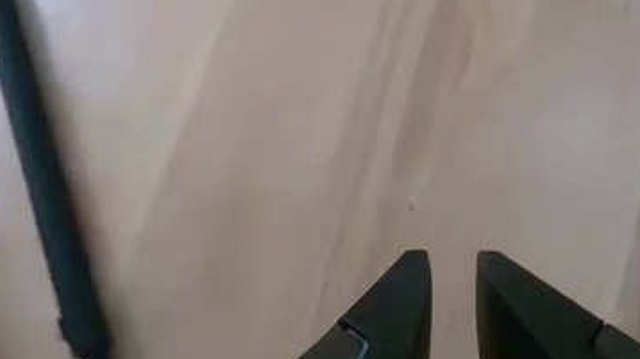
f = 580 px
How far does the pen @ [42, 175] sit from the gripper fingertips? It measures 131 millimetres.
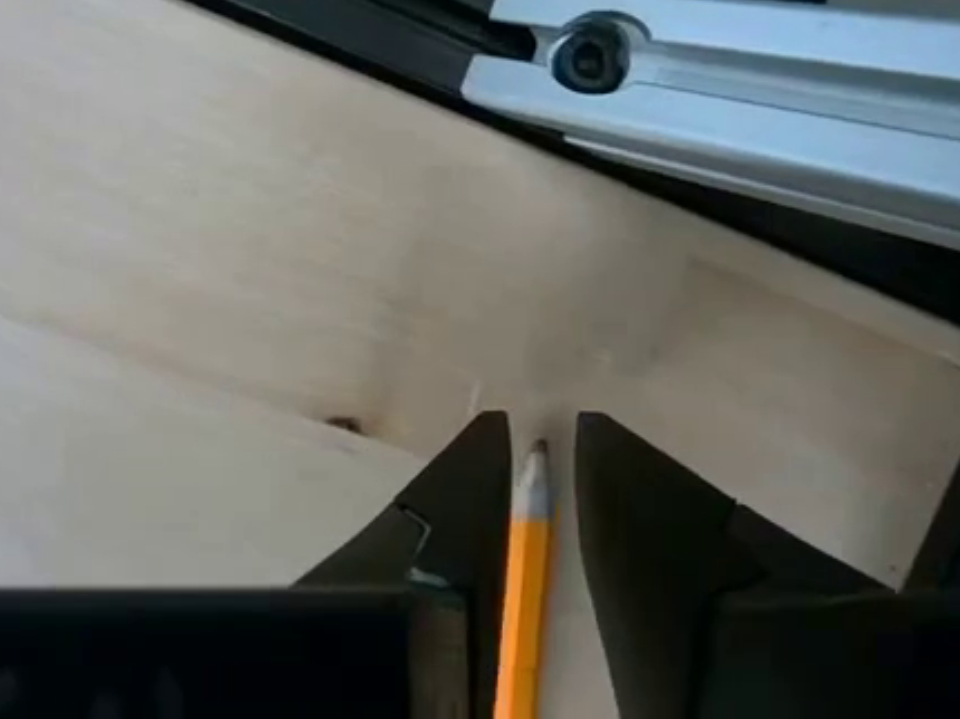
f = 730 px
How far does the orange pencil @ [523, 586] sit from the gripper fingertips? It measures 29 millimetres.
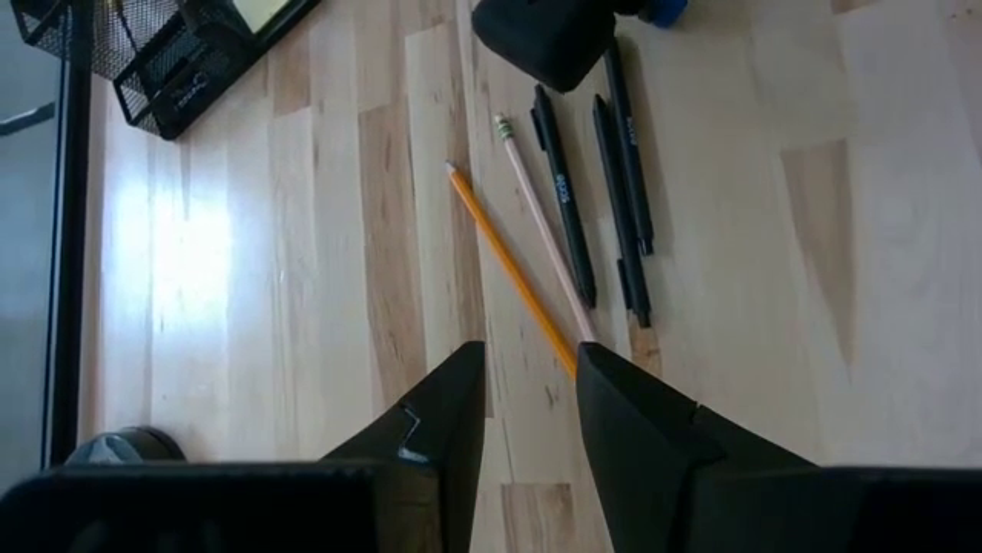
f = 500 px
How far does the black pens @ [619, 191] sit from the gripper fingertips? It measures 208 millimetres.
